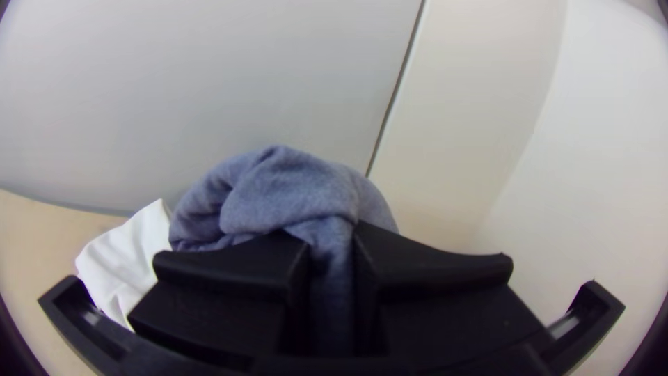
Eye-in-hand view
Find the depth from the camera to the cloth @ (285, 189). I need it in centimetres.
7.8 cm.
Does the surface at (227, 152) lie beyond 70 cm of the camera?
No.
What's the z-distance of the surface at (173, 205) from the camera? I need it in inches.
16.5 in.
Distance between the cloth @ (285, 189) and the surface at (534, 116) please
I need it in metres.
1.148 m.
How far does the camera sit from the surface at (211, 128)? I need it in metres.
0.382 m.
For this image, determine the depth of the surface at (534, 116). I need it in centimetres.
76.6 cm.
